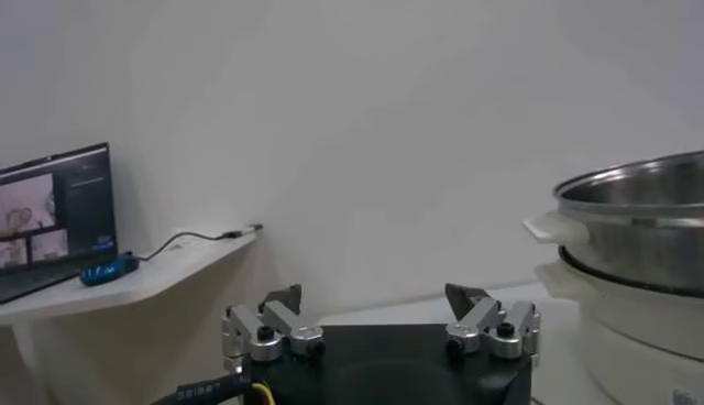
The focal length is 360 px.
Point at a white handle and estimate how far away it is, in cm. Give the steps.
Position in the image: (553, 228)
Endpoints: (525, 227), (585, 227)
Size in pixels = 585 − 525 = 60 px
Real size ≈ 5.8 cm
Distance from the camera = focal length × real size / size in pixels = 360 × 5.8 / 60 = 34.8 cm
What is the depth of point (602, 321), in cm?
35.6
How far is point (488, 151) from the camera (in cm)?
67.3
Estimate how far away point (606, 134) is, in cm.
63.7
